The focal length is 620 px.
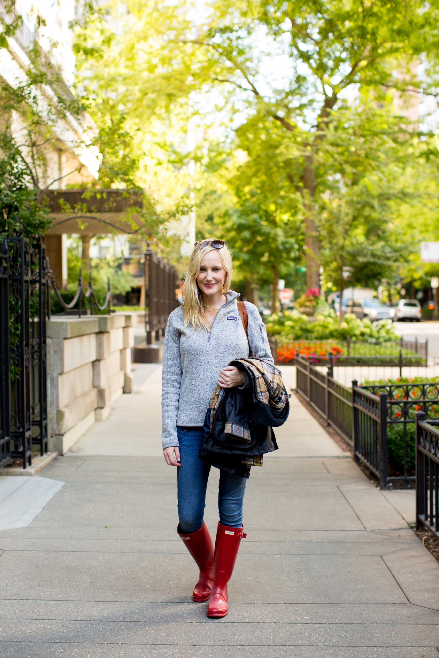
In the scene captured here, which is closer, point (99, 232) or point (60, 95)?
point (60, 95)

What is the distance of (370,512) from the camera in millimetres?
4914

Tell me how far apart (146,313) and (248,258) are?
16.8 metres

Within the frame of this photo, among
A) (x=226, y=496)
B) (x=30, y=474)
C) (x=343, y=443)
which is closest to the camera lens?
(x=226, y=496)

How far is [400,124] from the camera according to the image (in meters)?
20.6

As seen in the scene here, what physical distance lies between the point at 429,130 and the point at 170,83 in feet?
28.5

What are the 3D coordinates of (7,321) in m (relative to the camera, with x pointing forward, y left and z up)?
(5.50, 1.90, 0.07)

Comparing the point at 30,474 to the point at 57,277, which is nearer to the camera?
the point at 30,474

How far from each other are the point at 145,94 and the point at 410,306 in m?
33.2

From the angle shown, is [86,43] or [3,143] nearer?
[3,143]

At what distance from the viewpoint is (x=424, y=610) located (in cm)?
327

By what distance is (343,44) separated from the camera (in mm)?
12133

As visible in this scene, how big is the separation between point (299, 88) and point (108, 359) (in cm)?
1449

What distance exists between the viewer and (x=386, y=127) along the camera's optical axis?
20.0 meters

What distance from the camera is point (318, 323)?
19031 mm

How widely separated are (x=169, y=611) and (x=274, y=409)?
1239mm

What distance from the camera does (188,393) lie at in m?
3.15

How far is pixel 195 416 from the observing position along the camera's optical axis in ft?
10.2

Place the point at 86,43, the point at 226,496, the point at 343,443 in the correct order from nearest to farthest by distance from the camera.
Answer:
the point at 226,496 → the point at 343,443 → the point at 86,43

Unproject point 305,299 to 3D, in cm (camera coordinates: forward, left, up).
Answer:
(2141, -297, 101)

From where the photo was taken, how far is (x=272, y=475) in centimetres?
611

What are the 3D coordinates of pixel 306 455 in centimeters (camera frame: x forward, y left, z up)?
(696, -99, -143)

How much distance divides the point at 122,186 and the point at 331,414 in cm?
1299
